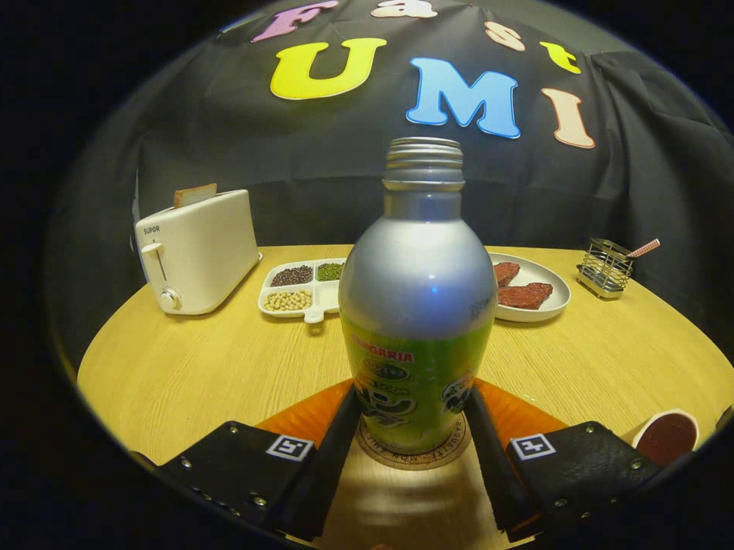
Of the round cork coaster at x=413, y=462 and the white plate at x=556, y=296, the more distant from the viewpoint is the white plate.
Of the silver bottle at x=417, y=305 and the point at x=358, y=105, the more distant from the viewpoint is the point at x=358, y=105.
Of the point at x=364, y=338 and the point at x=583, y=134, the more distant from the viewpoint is the point at x=583, y=134.
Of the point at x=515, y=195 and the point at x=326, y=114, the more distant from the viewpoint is the point at x=515, y=195.
